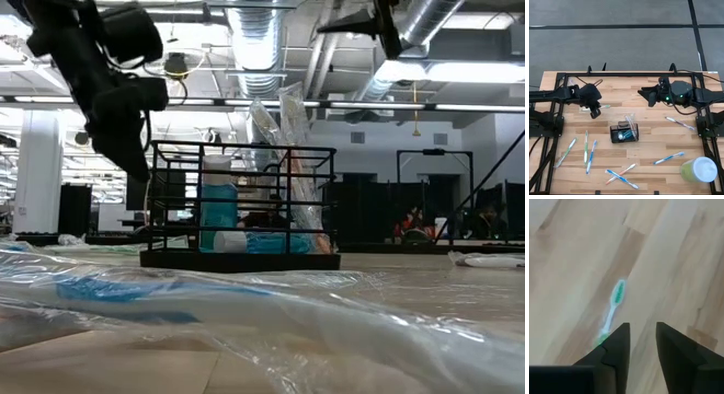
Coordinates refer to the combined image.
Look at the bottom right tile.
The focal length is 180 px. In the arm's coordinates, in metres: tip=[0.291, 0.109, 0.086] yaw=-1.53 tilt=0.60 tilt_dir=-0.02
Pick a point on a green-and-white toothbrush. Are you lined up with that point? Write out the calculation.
Green-and-white toothbrush: at (612, 310)
Going straight down, the gripper lands at: (634, 335)
Error right in the picture ≈ -0.026 m
Error up in the picture ≈ 0.028 m
Picture right, in the arm's axes = (cos(yaw), sin(yaw)) = (cos(-1.53), sin(-1.53)) = (0.041, -0.999)
Picture up, in the arm's axes = (-sin(yaw), cos(yaw)) = (0.999, 0.041)
Move = error right * picture right + error up * picture up = -0.026 * (0.041, -0.999) + 0.028 * (0.999, 0.041) = (0.027, 0.027) m
Goal = tip + move = (0.291, 0.109) + (0.027, 0.027) = (0.318, 0.136) m
Distance to move = sqrt(0.027^2 + 0.027^2) = 0.038 m
Lined up (within 0.02 m)? 0.038 >= 0.02, so no
